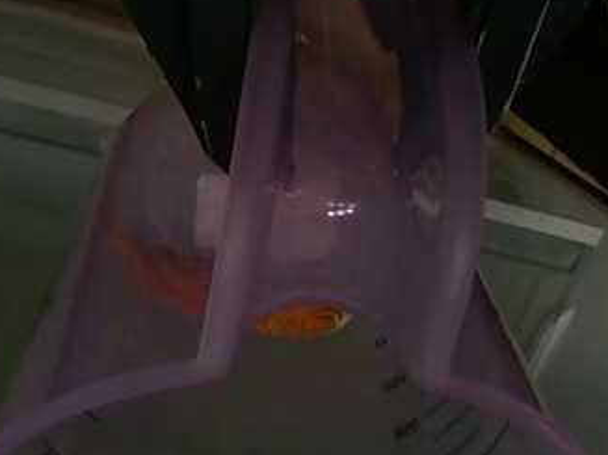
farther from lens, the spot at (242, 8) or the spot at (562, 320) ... The spot at (562, 320)
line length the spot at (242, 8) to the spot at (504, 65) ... 1.0 in
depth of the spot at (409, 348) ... 2.9 in
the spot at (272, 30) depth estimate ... 2.9 in
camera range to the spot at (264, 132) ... 2.8 in
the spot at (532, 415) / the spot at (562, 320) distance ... 17.1 in
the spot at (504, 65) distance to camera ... 3.0 in
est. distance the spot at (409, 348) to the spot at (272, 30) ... 1.4 in
